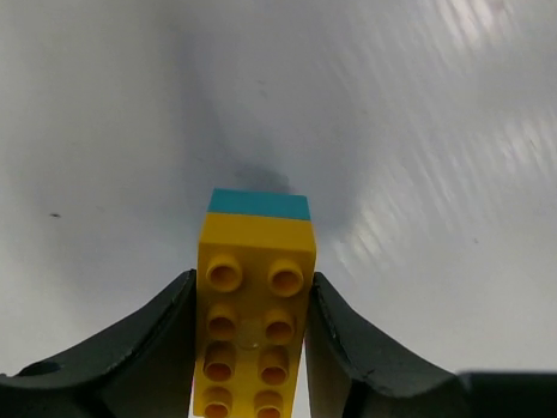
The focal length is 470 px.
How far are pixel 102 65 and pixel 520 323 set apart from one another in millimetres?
180

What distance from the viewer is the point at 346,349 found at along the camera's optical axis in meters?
0.086

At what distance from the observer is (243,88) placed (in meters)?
0.154

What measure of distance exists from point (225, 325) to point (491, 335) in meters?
0.114

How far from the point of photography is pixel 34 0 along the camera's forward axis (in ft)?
0.484

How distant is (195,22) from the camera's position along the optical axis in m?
0.148

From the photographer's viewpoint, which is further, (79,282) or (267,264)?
(79,282)

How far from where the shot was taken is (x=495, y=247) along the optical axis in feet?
0.560

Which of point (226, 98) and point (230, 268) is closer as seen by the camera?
point (230, 268)

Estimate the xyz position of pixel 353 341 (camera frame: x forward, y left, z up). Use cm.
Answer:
(8.9, -1.5, -2.6)

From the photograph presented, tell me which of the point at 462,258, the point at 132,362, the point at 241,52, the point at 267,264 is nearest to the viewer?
the point at 132,362

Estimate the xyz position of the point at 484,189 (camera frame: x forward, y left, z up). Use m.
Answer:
(0.163, -0.071, 0.007)

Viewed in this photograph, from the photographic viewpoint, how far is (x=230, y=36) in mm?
149

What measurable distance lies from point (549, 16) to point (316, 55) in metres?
0.070

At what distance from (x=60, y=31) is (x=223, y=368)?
0.387 feet

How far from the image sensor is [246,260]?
124 millimetres

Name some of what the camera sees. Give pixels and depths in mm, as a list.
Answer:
- yellow lego (255, 325): 132 mm

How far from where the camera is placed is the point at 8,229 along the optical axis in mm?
178
